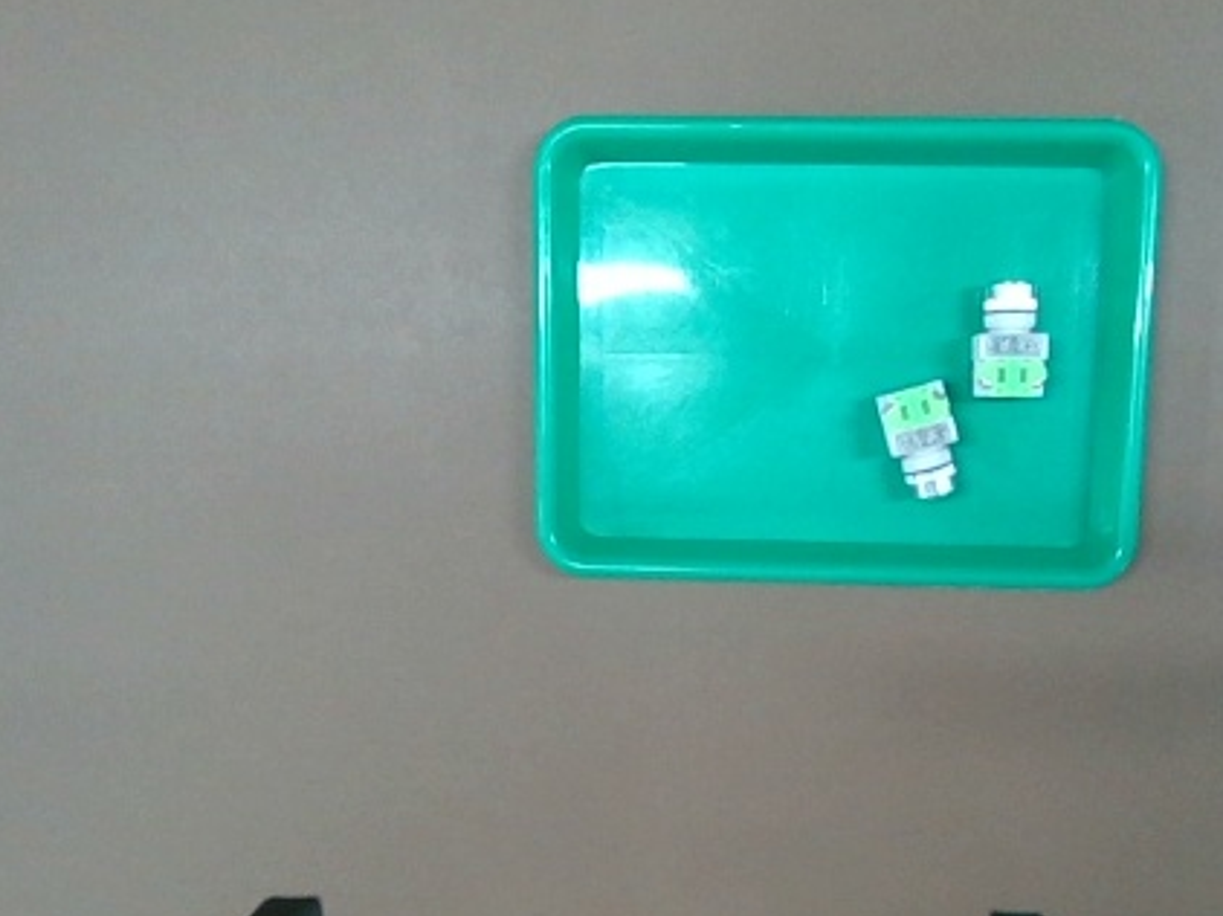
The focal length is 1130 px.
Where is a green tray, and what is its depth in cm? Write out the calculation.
Location: (749, 276)
Edge pixels: (536, 350), (1147, 354)
Apparent size = √((1147 - 536)² + (354 - 350)²) = 611 px
Actual size ≈ 33.6 cm
Distance = focal length × actual size / apparent size = 1130 × 33.6 / 611 = 62.1 cm
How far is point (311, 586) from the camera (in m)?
0.676
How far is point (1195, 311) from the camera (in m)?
0.629
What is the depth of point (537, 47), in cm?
62.3
